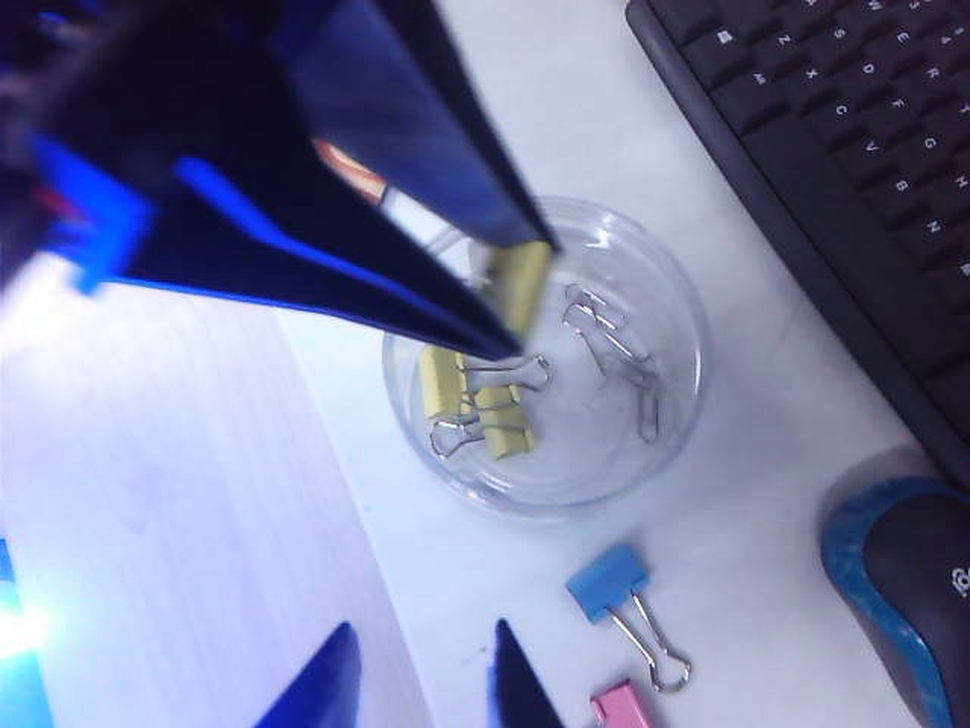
In the end effector frame, what up/down move lines me up with the keyboard @ (826,106)? Use a full sentence.

Viewed through the wrist-mounted camera, the keyboard @ (826,106) is displaced vertically from the gripper's boresight by 0.025 m up.

To get my fingers lined up with the keyboard @ (826,106), which way and how far do I move sideways? Use a full sentence.

The side-to-side move that centers the gripper on the keyboard @ (826,106) is 0.136 m to the right.

